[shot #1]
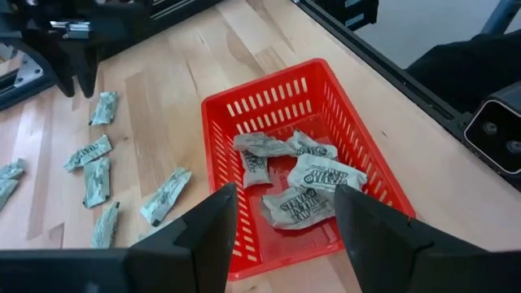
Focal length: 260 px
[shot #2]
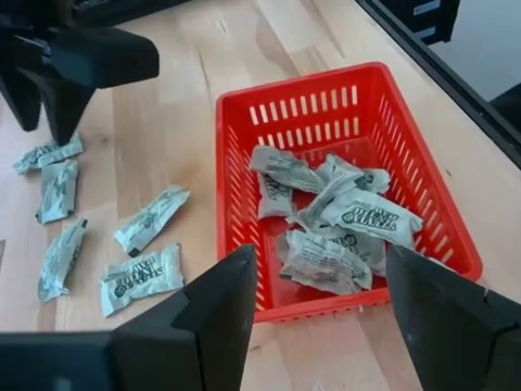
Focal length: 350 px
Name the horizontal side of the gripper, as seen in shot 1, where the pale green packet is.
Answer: left
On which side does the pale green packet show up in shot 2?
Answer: left
